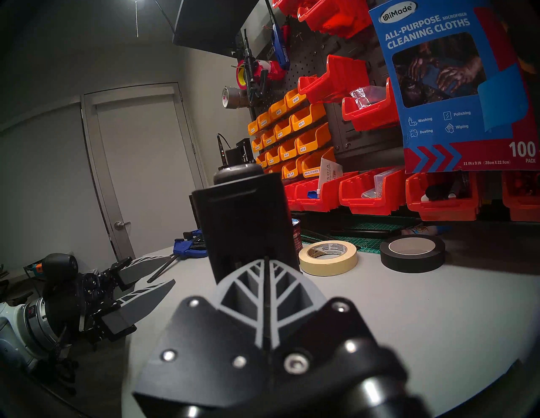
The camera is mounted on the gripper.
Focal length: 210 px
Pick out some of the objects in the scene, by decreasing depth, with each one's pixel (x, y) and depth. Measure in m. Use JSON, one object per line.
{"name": "white door", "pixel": [146, 171], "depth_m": 2.134}
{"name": "yellow plastic bin", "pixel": [272, 158], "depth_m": 0.803}
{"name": "yellow plastic bin", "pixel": [263, 120], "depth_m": 0.796}
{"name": "yellow plastic bin", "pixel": [267, 138], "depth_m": 0.795}
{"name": "yellow plastic bin", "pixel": [287, 150], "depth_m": 0.747}
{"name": "yellow plastic bin", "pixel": [281, 129], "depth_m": 0.704}
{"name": "yellow plastic bin", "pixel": [276, 111], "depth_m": 0.699}
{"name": "yellow plastic bin", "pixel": [311, 165], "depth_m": 0.674}
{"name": "yellow plastic bin", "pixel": [311, 140], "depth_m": 0.673}
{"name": "yellow plastic bin", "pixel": [307, 116], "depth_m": 0.643}
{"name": "yellow plastic bin", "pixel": [293, 99], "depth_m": 0.611}
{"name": "red plastic bin", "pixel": [328, 200], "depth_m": 0.491}
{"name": "red plastic bin", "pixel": [351, 190], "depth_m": 0.430}
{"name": "red plastic bin", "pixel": [343, 75], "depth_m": 0.412}
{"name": "red plastic bin", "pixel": [345, 19], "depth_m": 0.368}
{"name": "beige masking tape roll", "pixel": [347, 259], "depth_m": 0.361}
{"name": "red plastic bin", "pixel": [384, 113], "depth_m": 0.326}
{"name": "black tape roll", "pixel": [419, 253], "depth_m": 0.311}
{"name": "red plastic bin", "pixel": [466, 209], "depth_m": 0.232}

